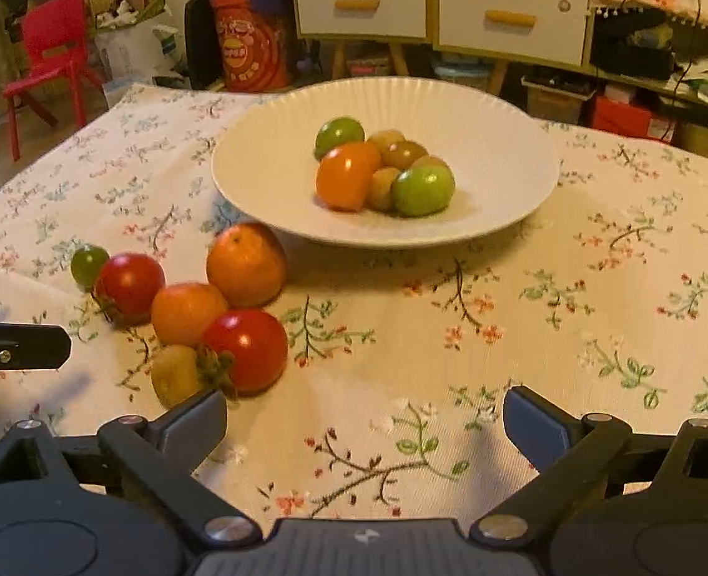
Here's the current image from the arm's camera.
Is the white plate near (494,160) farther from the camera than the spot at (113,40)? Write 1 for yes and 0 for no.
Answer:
0
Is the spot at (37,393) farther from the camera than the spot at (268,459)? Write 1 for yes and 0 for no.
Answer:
1
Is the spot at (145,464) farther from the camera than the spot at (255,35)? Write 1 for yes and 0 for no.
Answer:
0
